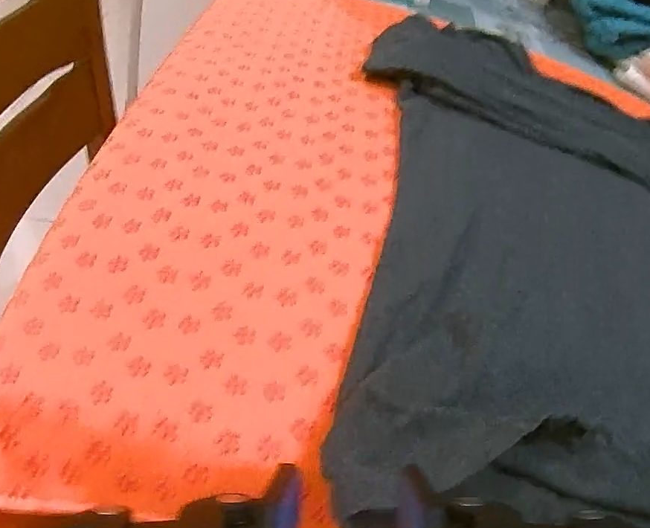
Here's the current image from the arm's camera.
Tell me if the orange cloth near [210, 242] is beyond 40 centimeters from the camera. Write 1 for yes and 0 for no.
0

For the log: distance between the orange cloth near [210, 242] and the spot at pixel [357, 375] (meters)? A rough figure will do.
About 0.11 meters, straight-line.

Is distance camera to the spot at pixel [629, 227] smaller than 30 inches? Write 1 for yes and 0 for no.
1

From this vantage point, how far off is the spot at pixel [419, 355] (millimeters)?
Close to 269 millimeters.

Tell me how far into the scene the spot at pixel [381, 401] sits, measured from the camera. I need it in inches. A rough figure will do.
Depth: 10 inches.

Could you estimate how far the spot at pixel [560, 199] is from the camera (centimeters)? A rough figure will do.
Somewhere near 42 centimeters.

